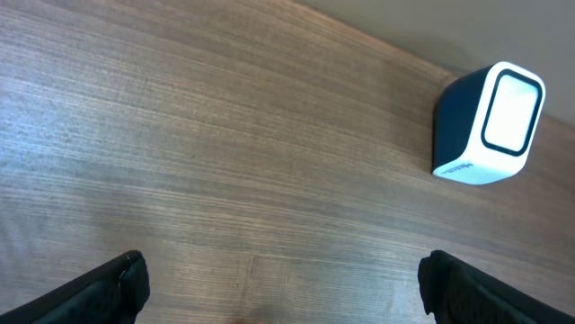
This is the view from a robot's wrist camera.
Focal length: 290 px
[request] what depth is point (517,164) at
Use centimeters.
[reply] 31.9 centimeters, roughly.
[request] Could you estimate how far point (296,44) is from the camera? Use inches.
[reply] 12.7 inches.
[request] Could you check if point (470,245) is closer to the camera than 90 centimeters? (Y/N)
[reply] Y.
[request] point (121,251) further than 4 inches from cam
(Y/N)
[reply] Y.
